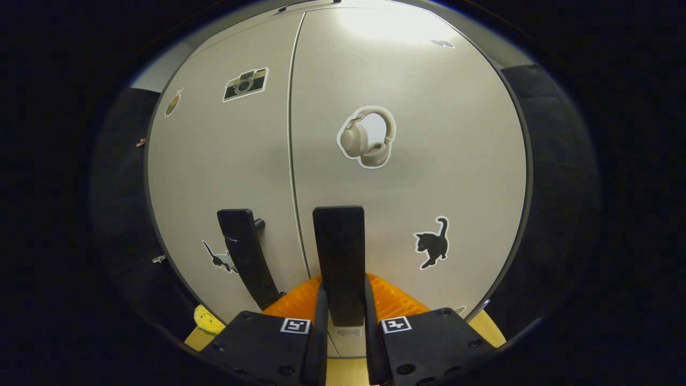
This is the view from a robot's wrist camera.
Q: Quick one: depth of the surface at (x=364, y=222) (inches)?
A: 4 in
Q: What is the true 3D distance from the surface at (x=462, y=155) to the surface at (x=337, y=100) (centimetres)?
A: 11 cm
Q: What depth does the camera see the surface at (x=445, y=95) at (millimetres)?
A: 106 mm
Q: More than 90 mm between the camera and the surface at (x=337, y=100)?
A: yes
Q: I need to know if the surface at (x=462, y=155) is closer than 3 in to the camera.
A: no
